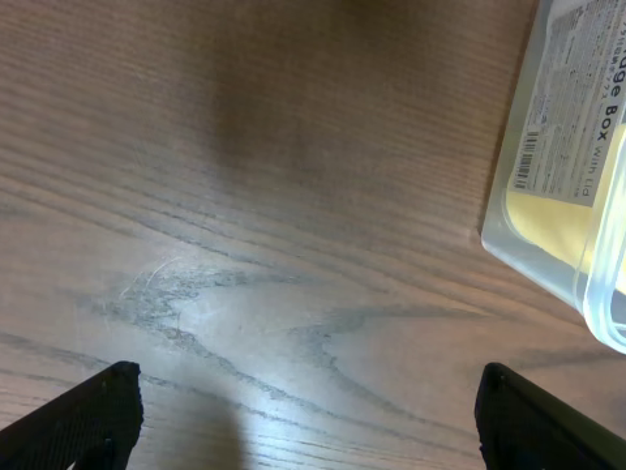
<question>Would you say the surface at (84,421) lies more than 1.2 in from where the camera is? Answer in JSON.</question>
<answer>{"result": true}</answer>
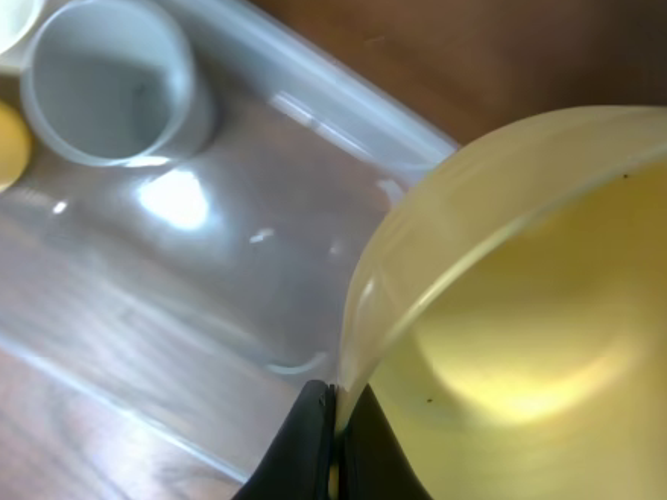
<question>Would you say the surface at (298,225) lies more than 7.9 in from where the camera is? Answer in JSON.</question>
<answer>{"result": true}</answer>
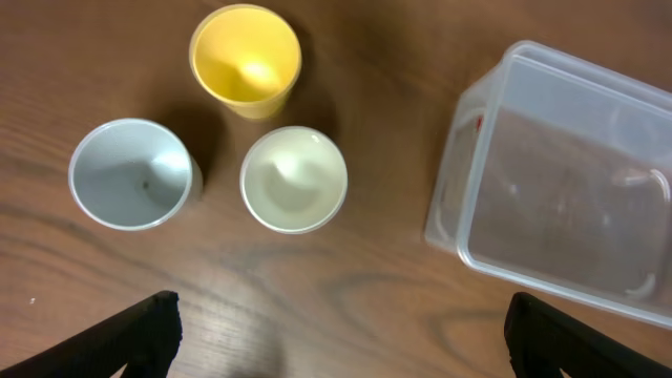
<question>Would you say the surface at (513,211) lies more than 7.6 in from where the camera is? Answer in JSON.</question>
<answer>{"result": true}</answer>
